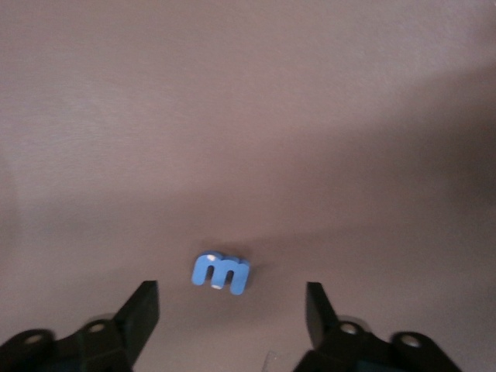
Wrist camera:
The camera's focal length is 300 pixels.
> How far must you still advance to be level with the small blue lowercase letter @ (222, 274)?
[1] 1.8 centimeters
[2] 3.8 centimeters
2
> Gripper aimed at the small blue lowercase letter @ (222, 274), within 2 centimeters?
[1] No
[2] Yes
2
